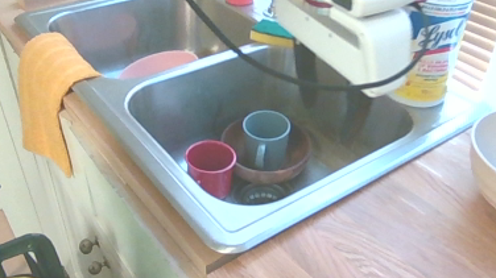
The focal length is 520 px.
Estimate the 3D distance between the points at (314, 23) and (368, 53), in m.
0.10
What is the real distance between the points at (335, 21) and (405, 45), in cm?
7.6
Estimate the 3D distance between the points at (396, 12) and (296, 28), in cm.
14.6
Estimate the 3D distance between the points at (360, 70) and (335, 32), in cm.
4.9
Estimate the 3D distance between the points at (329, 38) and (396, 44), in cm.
8.3
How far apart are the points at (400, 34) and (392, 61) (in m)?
0.02
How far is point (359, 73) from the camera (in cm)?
49.1
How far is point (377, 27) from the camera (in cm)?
44.9
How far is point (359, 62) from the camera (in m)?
0.49
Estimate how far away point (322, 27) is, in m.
0.53
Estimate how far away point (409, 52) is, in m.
0.47
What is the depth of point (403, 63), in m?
0.47
